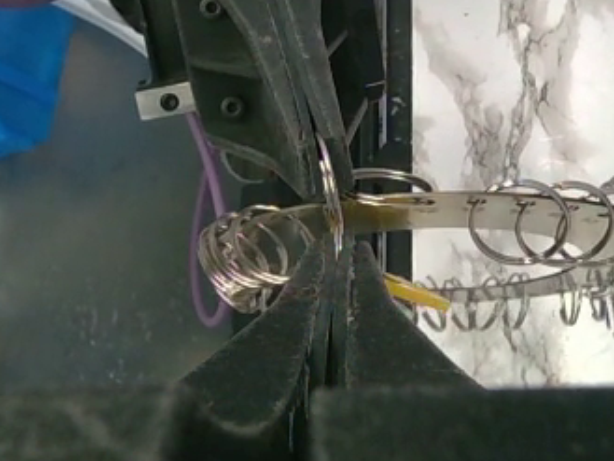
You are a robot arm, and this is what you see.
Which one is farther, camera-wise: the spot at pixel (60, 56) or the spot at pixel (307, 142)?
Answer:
spot at pixel (60, 56)
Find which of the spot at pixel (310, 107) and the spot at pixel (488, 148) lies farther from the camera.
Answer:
spot at pixel (488, 148)
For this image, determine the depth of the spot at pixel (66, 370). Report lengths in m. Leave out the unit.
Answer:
0.686
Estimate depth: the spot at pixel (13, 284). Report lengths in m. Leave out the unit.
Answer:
0.768
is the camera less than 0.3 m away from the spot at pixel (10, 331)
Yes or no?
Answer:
No
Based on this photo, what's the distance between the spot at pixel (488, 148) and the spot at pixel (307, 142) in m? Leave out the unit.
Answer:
0.352
